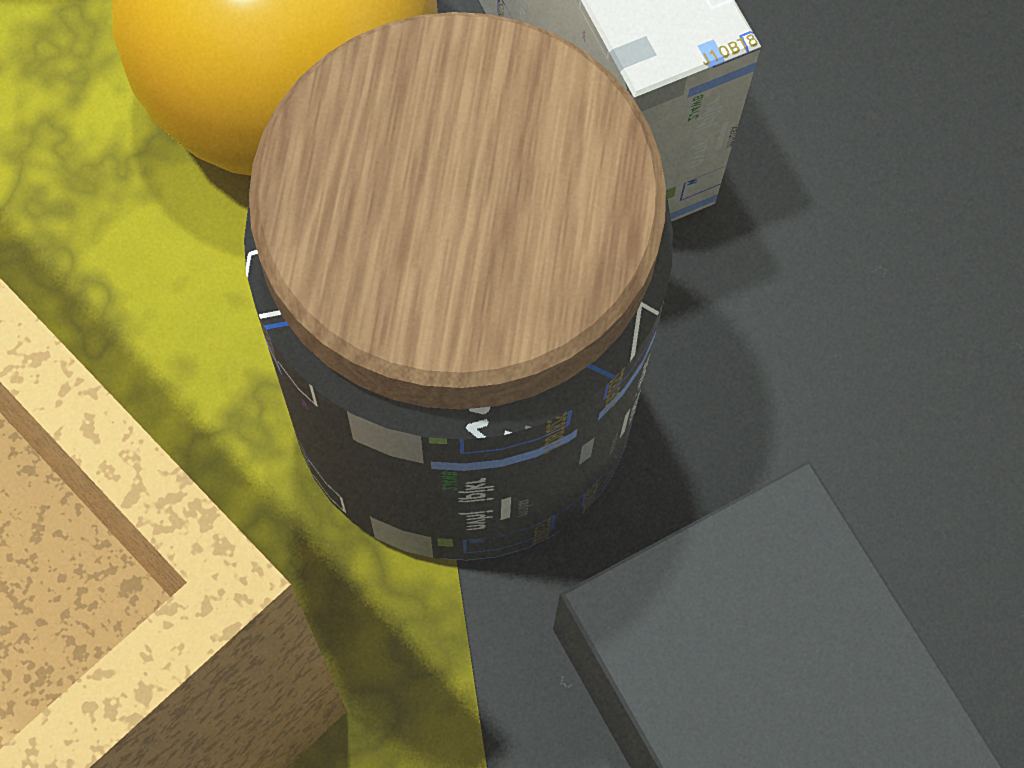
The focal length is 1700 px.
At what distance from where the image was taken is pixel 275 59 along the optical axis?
36.5 centimetres

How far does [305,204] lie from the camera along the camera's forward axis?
29.5 cm

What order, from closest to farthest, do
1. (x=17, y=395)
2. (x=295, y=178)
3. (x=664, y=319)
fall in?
(x=17, y=395) → (x=295, y=178) → (x=664, y=319)

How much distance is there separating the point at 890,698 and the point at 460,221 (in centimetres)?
13.5

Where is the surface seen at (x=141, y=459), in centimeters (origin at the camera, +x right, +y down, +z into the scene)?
(-5.9, 1.2, 27.1)

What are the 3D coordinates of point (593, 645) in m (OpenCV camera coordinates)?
(0.017, 0.053, 0.346)

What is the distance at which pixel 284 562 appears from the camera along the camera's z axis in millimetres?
388

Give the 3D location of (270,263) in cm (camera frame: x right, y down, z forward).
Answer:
(-4.1, -2.1, 29.1)

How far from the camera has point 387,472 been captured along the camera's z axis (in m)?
0.329

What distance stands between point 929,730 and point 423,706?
0.109m

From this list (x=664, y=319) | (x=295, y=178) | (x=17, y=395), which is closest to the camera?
(x=17, y=395)

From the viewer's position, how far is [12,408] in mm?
316

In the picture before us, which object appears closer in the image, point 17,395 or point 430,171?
point 17,395

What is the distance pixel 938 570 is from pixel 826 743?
68 millimetres

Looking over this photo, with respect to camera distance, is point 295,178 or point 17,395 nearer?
point 17,395

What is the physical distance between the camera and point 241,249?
0.415m

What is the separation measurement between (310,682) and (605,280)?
9.9 centimetres

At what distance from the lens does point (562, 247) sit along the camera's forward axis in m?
0.293

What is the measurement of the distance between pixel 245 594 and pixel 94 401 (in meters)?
0.041

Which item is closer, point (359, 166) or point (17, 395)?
point (17, 395)

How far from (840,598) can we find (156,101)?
7.27 inches

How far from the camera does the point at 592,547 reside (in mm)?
391

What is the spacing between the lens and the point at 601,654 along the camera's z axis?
0.346 m
